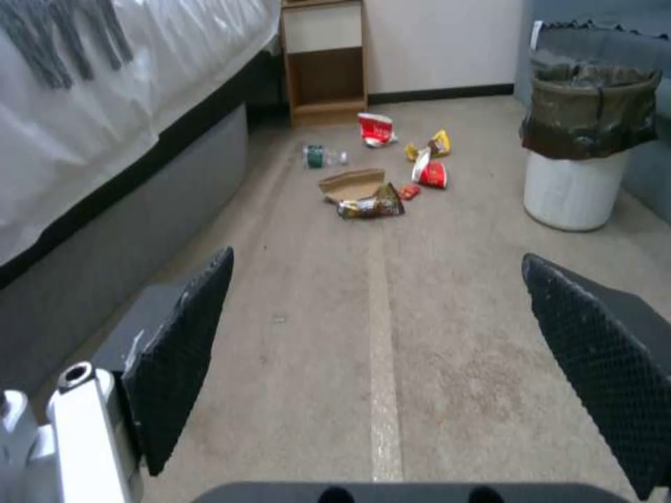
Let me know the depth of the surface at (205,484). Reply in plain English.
The surface at (205,484) appears at a camera distance of 45.8 centimeters.
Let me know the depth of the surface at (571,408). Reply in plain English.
The surface at (571,408) appears at a camera distance of 49.1 centimeters.
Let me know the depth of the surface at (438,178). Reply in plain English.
The surface at (438,178) appears at a camera distance of 108.2 centimeters.
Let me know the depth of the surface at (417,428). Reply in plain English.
The surface at (417,428) appears at a camera distance of 49.3 centimeters.
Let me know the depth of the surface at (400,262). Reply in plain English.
The surface at (400,262) appears at a camera distance of 80.6 centimeters.
